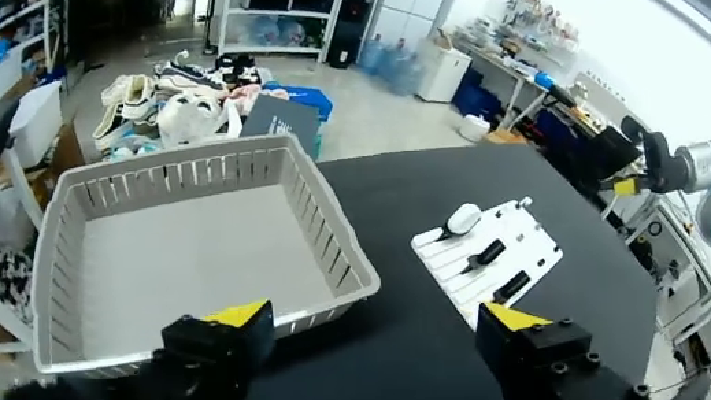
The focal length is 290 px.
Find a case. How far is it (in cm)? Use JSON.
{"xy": [463, 218], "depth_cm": 38.8}
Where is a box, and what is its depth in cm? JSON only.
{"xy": [332, 251], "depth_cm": 30.3}
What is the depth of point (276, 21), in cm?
252.1
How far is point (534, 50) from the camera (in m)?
2.808
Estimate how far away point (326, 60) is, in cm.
303.7
